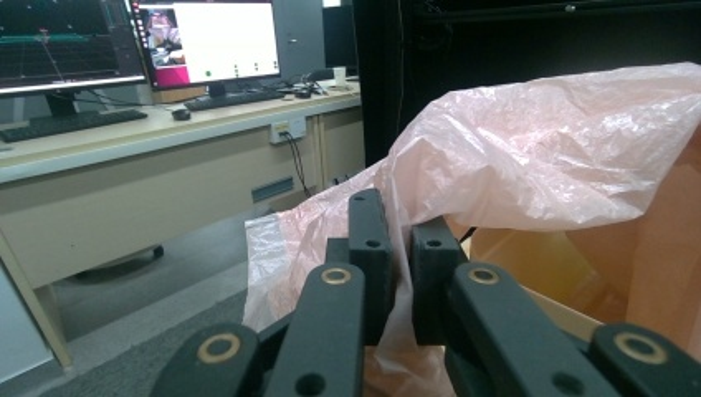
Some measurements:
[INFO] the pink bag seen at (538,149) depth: 0.10 metres
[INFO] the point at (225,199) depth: 1.48 metres
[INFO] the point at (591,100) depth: 0.11 metres
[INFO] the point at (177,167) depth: 1.31 metres
